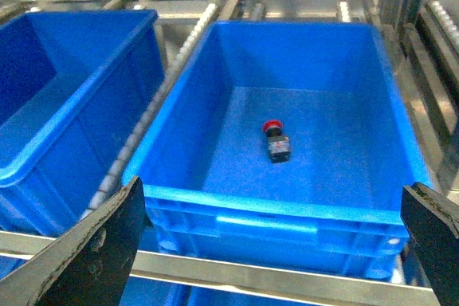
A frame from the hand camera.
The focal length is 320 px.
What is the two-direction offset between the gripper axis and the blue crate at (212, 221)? left: 49 millimeters, down: 225 millimeters
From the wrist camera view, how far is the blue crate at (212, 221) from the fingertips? roughly 301 millimeters
